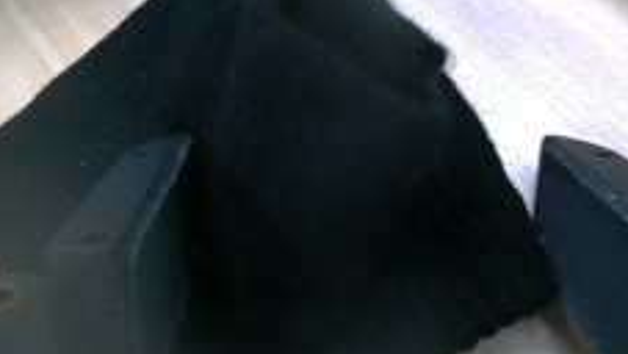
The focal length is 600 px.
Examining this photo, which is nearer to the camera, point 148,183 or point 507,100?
point 148,183

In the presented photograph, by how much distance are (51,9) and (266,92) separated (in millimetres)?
111

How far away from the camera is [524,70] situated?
11.9cm

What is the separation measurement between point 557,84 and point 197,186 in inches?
2.88

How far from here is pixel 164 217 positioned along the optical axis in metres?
0.07

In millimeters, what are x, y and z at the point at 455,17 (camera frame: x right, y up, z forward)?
(30, 34, 127)

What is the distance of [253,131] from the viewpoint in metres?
0.08

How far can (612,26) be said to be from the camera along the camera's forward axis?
0.381ft

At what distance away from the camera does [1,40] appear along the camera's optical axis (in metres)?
0.17

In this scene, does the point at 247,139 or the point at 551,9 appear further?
the point at 551,9

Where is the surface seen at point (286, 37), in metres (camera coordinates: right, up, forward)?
(-0.004, 0.020, 0.083)

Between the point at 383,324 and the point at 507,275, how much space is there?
19 millimetres

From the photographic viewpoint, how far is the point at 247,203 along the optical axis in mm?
84

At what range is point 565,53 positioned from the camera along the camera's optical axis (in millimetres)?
118

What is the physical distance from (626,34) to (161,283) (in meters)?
0.10

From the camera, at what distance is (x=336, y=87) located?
8.2 cm

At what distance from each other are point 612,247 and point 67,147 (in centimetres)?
9.1

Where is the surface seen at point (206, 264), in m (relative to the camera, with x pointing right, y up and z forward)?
(-0.015, -0.012, 0.087)

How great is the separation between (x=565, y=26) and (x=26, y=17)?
0.14 meters

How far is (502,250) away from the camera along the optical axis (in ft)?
0.29

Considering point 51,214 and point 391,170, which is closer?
point 391,170
